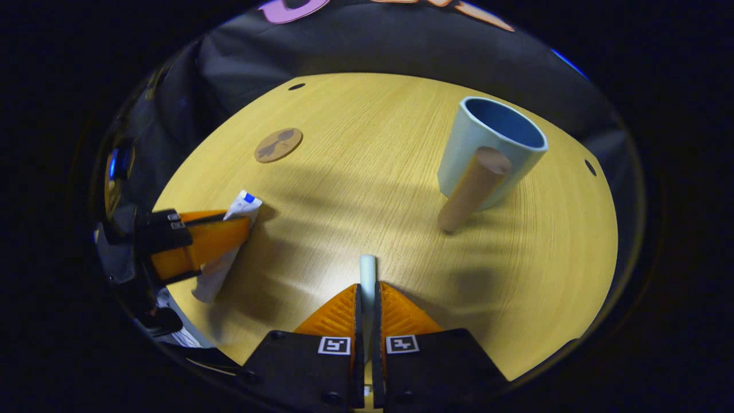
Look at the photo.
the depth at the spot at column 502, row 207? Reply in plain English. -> I'd say 164 mm.
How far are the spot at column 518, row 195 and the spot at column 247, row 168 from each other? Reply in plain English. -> 375 mm or so.
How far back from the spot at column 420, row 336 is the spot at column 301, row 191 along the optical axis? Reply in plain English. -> 136 mm farther.
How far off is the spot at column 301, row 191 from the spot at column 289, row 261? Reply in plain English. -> It's about 88 mm.
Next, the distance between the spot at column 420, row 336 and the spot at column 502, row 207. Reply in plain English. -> They're about 175 mm apart.
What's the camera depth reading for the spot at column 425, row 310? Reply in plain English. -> Roughly 128 mm.
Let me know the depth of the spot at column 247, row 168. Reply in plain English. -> That's 229 mm.
